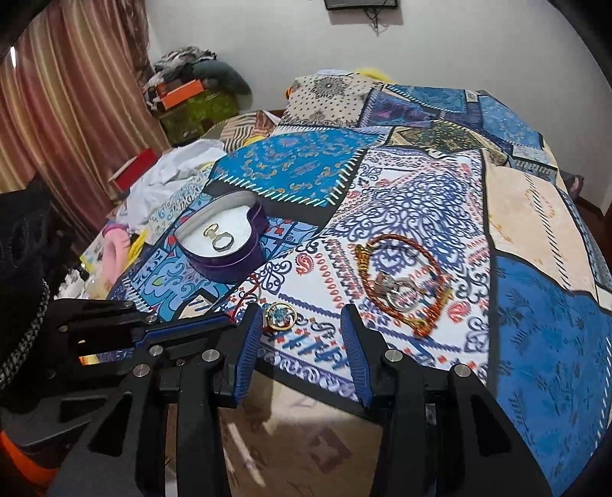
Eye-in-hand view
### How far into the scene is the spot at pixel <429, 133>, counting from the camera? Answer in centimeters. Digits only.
35.2

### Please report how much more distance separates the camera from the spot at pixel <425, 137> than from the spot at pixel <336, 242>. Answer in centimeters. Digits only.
17.9

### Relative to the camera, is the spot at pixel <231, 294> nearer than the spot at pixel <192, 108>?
yes

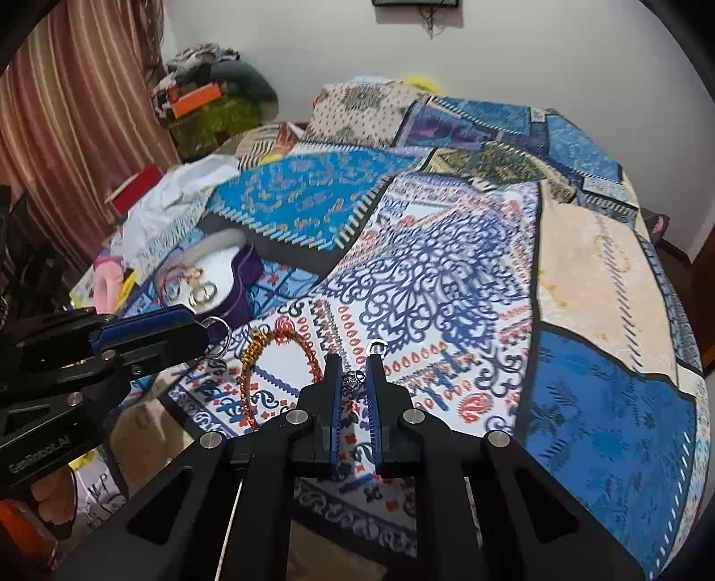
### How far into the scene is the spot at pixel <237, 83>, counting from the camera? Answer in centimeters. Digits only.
114.7

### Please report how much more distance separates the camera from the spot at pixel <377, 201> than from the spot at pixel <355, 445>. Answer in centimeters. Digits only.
16.9

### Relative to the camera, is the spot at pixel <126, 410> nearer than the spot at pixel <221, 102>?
yes

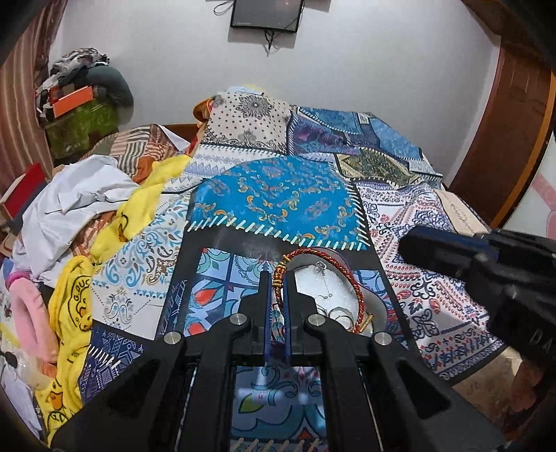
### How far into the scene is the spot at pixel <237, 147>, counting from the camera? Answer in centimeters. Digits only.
49.9

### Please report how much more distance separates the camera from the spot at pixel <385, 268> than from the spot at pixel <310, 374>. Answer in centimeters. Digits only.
8.7

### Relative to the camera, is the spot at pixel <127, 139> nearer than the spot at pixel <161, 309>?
no

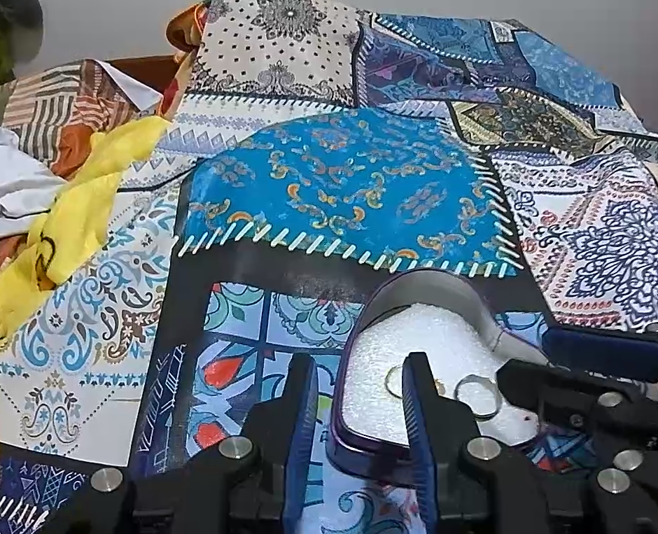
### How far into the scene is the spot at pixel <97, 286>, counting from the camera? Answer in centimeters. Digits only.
22.7

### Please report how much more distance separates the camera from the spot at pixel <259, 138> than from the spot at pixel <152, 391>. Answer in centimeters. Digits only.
11.1

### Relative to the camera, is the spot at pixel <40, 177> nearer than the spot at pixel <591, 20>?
yes

